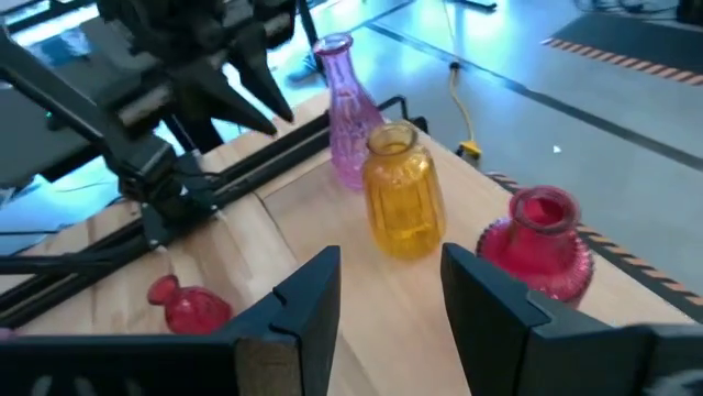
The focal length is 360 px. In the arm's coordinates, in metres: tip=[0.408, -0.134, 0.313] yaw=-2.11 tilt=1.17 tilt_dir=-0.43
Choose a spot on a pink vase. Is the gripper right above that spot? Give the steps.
Pink vase: pixel (355, 114)
Where the gripper would land: below the image
Gap right in the image ≈ -0.037 m
Gap up in the image ≈ 0.234 m
Image right, in the arm's axes = (cos(yaw), sin(yaw)) = (cos(-2.11), sin(-2.11)) = (-0.513, -0.858)
Image up, in the arm's axes = (-sin(yaw), cos(yaw)) = (0.858, -0.513)
Move = gap right · image right + gap up · image up = -0.037 · (-0.513, -0.858) + 0.234 · (0.858, -0.513) = (0.220, -0.088) m
New position = tip + move = (0.408, -0.134) + (0.220, -0.088) = (0.628, -0.222) m
Distance to move = √(0.220² + (-0.088)²) = 0.237 m
Lined up (within 0.02 m)? 0.237 ≥ 0.02, so no
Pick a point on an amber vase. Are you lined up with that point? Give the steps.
Amber vase: pixel (401, 183)
Where the gripper would land: below the image
Gap right in the image ≈ -0.001 m
Gap up in the image ≈ 0.126 m
Image right, in the arm's axes = (cos(yaw), sin(yaw)) = (cos(-2.11), sin(-2.11)) = (-0.513, -0.858)
Image up, in the arm's axes = (-sin(yaw), cos(yaw)) = (0.858, -0.513)
Move = gap right · image right + gap up · image up = -0.001 · (-0.513, -0.858) + 0.126 · (0.858, -0.513) = (0.109, -0.064) m
New position = tip + move = (0.408, -0.134) + (0.109, -0.064) = (0.517, -0.198) m
Distance to move = √(0.109² + (-0.064)²) = 0.126 m
Lined up (within 0.02 m)? 0.126 ≥ 0.02, so no
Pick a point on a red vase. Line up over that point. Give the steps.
Red vase: pixel (531, 242)
Where the gripper would land: below the image
Gap right in the image ≈ 0.059 m
Gap up in the image ≈ 0.040 m
Image right, in the arm's axes = (cos(yaw), sin(yaw)) = (cos(-2.11), sin(-2.11)) = (-0.513, -0.858)
Image up, in the arm's axes = (-sin(yaw), cos(yaw)) = (0.858, -0.513)
Move = gap right · image right + gap up · image up = 0.059 · (-0.513, -0.858) + 0.040 · (0.858, -0.513) = (0.004, -0.071) m
New position = tip + move = (0.408, -0.134) + (0.004, -0.071) = (0.412, -0.205) m
Distance to move = √(0.004² + (-0.071)²) = 0.071 m
Lined up before moving (within 0.02 m)? 0.071 ≥ 0.02, so no
